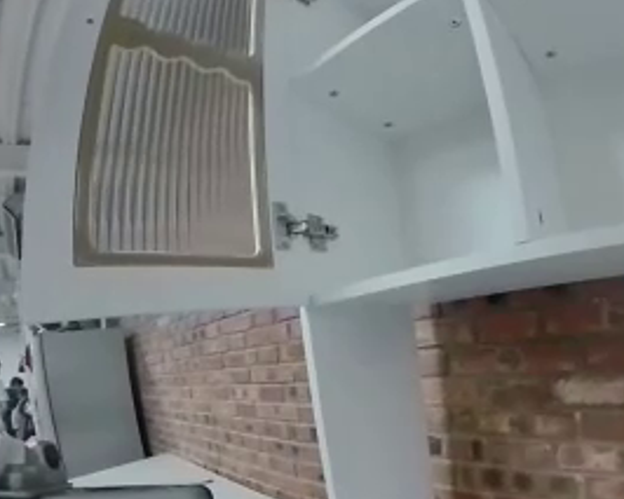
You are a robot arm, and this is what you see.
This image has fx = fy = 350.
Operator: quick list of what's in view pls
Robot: White cabinets, a ribbed tan-framed piece, a metal hinge, a brick wall, a white vertical panel, a tall grey unit and a white surface.
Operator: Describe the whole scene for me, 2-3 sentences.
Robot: The view looks up at white cabinets, with a ribbed, tan-framed piece against a white surface and empty compartments to the right. Below them is a brick wall with a white vertical panel in front of it. A tall grey unit, a white surface and some blurry background clutter are at the lower left.
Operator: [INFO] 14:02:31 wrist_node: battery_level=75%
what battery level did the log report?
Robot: 75%
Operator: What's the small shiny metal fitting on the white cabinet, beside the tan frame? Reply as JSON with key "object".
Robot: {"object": "cabinet hinge"}
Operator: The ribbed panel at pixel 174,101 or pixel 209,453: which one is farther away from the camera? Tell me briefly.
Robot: pixel 209,453
